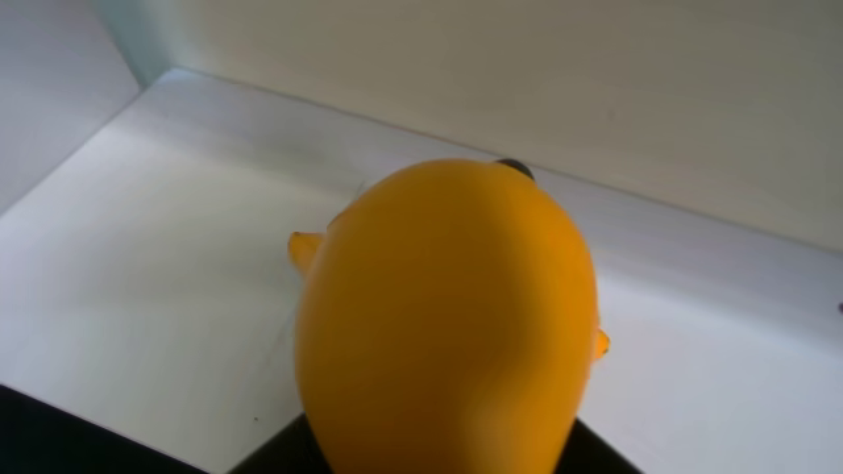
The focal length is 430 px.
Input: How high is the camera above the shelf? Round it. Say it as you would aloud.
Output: Eighteen centimetres.
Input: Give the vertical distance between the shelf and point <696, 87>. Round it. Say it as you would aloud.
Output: Seven centimetres.
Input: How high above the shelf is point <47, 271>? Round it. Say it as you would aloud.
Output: Zero centimetres.
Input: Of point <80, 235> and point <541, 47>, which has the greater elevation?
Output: Point <541, 47>.
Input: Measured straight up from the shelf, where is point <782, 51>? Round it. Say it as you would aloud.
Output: Nine centimetres.
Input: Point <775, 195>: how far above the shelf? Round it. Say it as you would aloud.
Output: Two centimetres.
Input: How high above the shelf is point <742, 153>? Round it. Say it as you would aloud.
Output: Four centimetres.
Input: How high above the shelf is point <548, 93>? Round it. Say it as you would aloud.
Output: Five centimetres.
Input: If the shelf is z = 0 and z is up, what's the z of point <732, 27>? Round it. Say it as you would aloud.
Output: Nine centimetres.
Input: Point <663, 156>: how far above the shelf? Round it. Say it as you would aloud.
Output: Three centimetres.
